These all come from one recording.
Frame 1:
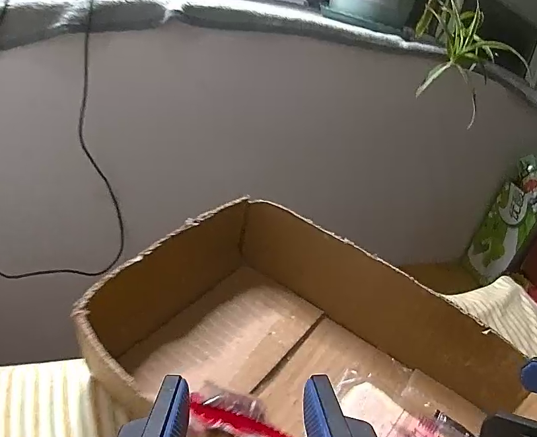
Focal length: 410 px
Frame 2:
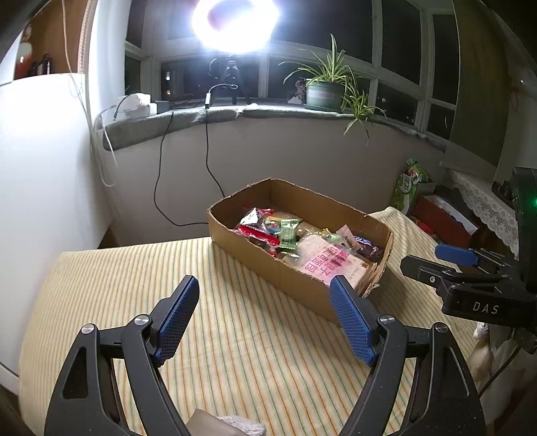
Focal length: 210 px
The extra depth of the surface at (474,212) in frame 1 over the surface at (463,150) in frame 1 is 12.0 centimeters.
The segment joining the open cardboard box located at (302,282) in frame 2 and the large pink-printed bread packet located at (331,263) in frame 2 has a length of 4.9 centimeters.
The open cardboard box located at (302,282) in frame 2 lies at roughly 21.9 centimeters from the camera.
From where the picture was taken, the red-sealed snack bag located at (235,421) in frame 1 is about 15.4 centimeters away.
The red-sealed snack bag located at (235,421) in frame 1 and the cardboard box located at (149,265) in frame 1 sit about 11.5 centimeters from each other.
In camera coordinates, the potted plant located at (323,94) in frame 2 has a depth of 57.3 centimeters.
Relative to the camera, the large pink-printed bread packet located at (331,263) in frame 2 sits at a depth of 24.2 centimeters.
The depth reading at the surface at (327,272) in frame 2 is 22.8 centimeters.
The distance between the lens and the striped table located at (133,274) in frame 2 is 26.4 centimeters.
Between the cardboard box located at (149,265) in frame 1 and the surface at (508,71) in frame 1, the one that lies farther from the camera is the surface at (508,71) in frame 1.
